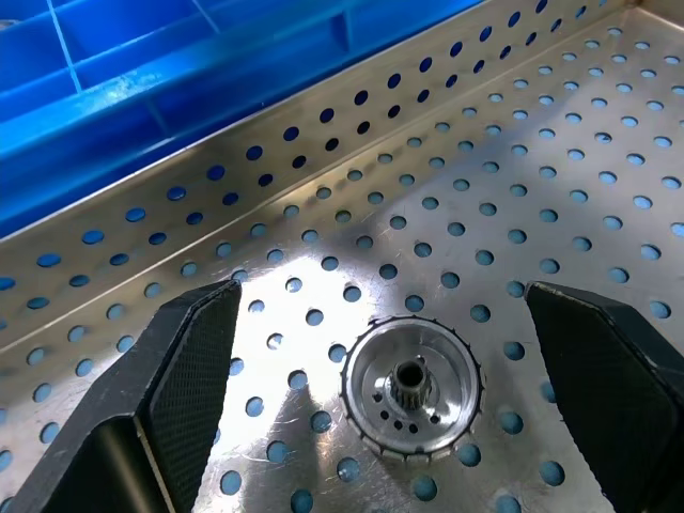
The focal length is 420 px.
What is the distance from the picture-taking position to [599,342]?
7.5 cm

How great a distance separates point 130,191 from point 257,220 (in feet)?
0.166

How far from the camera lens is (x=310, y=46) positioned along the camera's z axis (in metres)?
0.143

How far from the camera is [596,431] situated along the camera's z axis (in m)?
0.075

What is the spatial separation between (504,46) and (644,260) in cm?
11.3

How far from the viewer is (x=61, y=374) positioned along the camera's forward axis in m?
0.145

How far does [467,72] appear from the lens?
0.620 feet

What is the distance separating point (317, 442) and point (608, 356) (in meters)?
0.082

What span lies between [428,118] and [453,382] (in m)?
0.123

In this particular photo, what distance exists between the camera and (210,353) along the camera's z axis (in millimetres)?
79

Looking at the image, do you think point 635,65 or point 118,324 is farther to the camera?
point 635,65

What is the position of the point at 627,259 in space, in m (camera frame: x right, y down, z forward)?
(0.102, 0.001, 0.144)

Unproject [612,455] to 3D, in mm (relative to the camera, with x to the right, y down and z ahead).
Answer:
(47, 34, 70)

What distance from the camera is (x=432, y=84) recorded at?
18.2 centimetres

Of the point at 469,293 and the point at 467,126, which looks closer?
the point at 469,293

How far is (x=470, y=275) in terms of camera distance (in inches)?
5.78

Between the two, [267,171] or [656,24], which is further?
[656,24]

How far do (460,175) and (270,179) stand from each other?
78 millimetres

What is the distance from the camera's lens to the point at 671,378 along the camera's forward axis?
0.199 feet

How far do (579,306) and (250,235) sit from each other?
12.2 centimetres

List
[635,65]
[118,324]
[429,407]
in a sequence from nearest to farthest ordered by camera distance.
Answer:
[429,407], [118,324], [635,65]

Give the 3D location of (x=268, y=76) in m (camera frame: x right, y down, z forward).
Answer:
(-0.023, -0.062, 0.143)

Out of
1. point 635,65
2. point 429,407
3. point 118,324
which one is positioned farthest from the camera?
point 635,65
